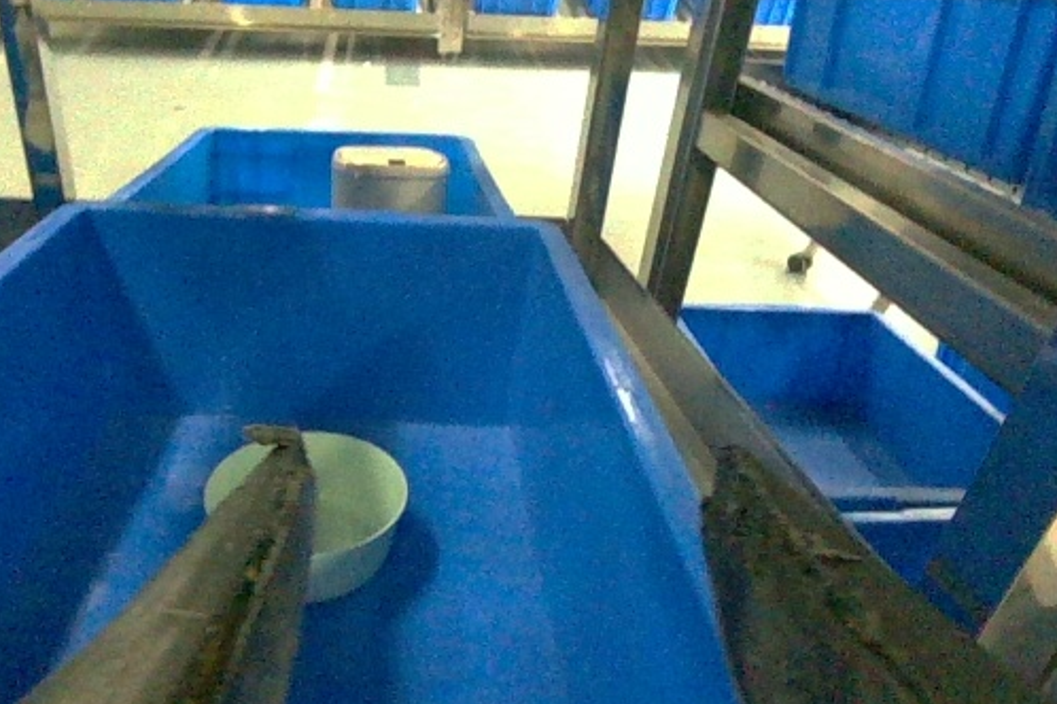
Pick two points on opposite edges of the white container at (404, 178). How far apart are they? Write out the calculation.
Real size ≈ 12.5 cm
Endpoints: (331, 175), (445, 181)
Size in the image = √((445 − 331)² + (181 − 175)²) = 114 px
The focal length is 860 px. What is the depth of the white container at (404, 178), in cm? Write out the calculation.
Depth = focal length × real size / size in the image = 860 × 12.5 / 114 = 94.3 cm
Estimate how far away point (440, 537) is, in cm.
53.8
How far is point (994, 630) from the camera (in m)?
0.45
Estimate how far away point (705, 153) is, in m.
0.95
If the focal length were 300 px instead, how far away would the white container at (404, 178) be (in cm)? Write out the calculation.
Depth = focal length × real size / size in the image = 300 × 12.5 / 114 = 32.9 cm
